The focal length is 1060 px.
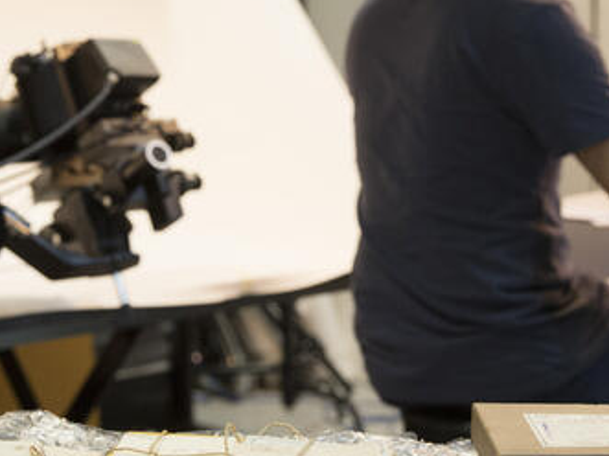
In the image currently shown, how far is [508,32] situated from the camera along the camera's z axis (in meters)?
1.41

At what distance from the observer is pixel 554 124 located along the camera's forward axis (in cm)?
143

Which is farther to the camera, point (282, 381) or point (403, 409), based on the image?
point (282, 381)

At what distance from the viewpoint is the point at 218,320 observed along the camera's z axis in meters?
3.46

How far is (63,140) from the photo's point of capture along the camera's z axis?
1588 mm

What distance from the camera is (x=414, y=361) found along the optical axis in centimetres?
155

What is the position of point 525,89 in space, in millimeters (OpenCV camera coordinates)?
(295, -186, 1424)

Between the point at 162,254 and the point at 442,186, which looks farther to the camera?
the point at 162,254

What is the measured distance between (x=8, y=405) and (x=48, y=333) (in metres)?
0.84

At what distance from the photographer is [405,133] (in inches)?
60.3

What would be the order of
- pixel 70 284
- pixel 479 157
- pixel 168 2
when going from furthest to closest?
pixel 168 2
pixel 70 284
pixel 479 157

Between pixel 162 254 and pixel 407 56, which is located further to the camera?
pixel 162 254

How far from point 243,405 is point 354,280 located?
59.1 inches

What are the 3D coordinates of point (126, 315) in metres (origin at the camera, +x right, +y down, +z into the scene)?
(-0.28, 0.13, 1.65)

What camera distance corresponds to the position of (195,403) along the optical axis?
3127 mm

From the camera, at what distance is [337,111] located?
8.22 feet

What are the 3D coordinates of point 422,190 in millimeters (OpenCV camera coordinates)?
(168, -54, 1525)

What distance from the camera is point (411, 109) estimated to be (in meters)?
1.52

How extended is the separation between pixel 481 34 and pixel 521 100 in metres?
0.10

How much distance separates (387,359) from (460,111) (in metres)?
0.38

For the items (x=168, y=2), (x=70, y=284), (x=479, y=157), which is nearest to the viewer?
(x=479, y=157)

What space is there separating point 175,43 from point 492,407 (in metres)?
1.72

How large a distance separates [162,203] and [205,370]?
5.75 ft
